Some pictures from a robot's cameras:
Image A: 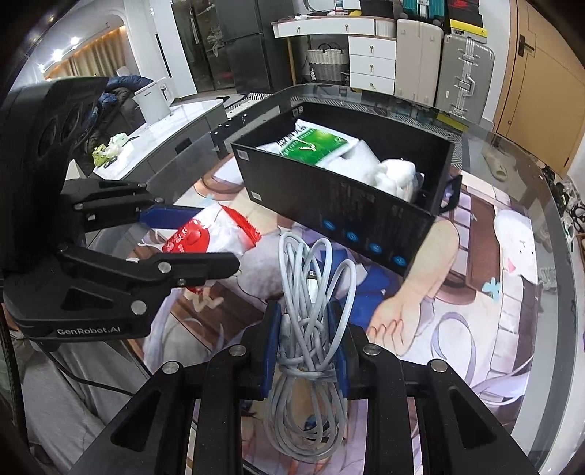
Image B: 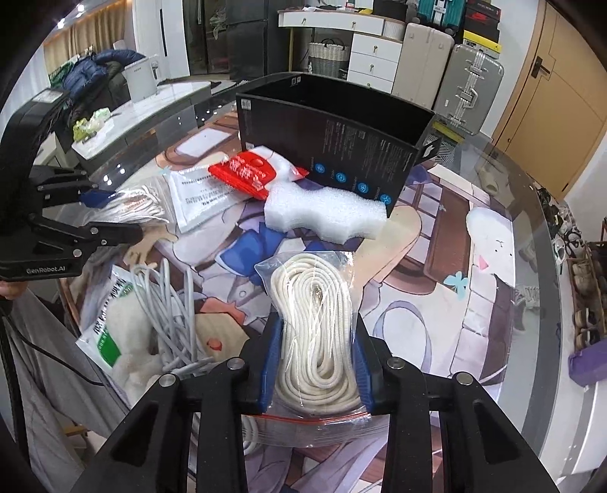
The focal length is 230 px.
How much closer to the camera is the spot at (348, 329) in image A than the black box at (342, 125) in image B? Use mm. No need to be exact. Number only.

59

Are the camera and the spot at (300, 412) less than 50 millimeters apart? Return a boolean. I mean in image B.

false

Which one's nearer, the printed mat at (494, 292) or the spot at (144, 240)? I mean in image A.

printed mat at (494, 292)

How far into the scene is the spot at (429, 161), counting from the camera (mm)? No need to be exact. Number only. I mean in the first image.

187

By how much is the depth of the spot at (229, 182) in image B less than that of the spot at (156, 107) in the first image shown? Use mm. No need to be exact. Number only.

601

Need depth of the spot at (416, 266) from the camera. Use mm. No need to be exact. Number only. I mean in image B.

173

